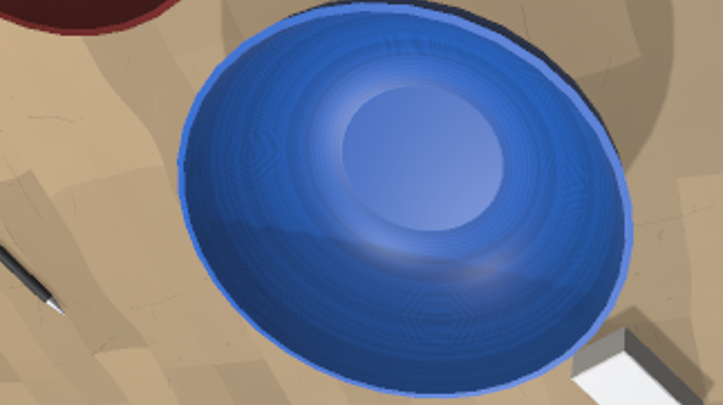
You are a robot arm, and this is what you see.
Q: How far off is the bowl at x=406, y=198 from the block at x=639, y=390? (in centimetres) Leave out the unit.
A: 15.0
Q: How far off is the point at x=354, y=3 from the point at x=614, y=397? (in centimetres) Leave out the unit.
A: 24.1
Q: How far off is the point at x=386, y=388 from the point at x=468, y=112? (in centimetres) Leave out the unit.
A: 13.4
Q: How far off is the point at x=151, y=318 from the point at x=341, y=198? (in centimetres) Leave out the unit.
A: 16.8
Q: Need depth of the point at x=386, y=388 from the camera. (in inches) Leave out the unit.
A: 15.0
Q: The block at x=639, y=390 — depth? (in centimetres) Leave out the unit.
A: 39.4
